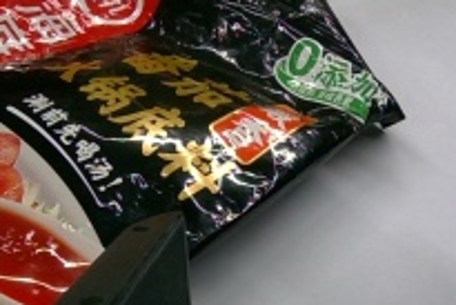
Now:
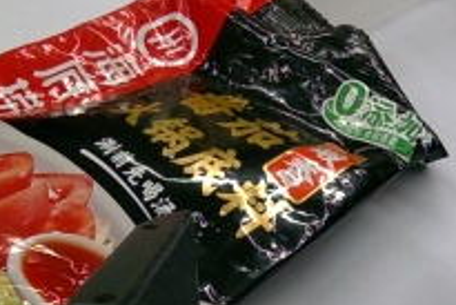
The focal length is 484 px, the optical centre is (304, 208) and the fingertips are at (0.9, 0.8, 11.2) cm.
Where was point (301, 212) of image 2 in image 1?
[249, 174]
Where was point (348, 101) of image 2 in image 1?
[301, 60]
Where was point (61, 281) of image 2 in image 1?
out of view
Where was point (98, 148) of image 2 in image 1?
[27, 105]
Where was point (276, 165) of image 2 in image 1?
[223, 125]
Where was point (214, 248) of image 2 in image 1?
[154, 210]
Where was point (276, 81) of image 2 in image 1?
[227, 40]
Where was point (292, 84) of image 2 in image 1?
[242, 43]
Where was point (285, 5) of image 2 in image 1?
out of view
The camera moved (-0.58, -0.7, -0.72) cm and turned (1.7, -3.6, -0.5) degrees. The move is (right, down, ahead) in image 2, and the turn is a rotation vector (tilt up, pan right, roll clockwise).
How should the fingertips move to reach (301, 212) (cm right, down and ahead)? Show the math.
In image 1: (249, 174)
Lens distortion: small
Without the rotation = (249, 174) rotated by (-1.7, 3.6, 0.5) degrees = (280, 188)
Disparity in y = 188 − 212 = -24 px
Pixels from centre = 188 − 208 = -20 px
Depth = (focal length × move down − pixels from centre × move ahead) / disparity = (484 × (-0.7) − (-20) × (-0.72)) / (-24) = (-338.8 − 14.4) / (-24) = -353.2 / (-24) = 14.7 cm
Right of the camera = (x − centre x) × depth / focal length = (301 − 304) × 14.7 / 484 = -0.1 cm
Down from the camera = (y − centre y) × depth / focal length = (212 − 208) × 14.7 / 484 = 0.1 cm
Offset = (right, down, depth) − fingertips = (-0.1, 0.1, 14.7) − (0.9, 0.8, 11.2) = (-1.0, -0.7, 3.5) cm
Between the fingers? no
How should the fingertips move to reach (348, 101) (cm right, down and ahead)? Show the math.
In image 1: (301, 60)
Lens distortion: small
Without the rotation = (301, 60) rotated by (-1.7, 3.6, 0.5) degrees = (333, 75)
Disparity in y = 75 − 101 = -26 px
Pixels from centre = 75 − 208 = -133 px
Depth = (focal length × move down − pixels from centre × move ahead) / disparity = (484 × (-0.7) − (-133) × (-0.72)) / (-26) = (-338.8 − 95.76) / (-26) = -434.56 / (-26) = 16.7 cm
Right of the camera = (x − centre x) × depth / focal length = (348 − 304) × 16.7 / 484 = 1.5 cm
Down from the camera = (y − centre y) × depth / focal length = (101 − 208) × 16.7 / 484 = -3.7 cm
Offset = (right, down, depth) − fingertips = (1.5, -3.7, 16.7) − (0.9, 0.8, 11.2) = (0.6, -4.5, 5.5) cm
Between the fingers? no
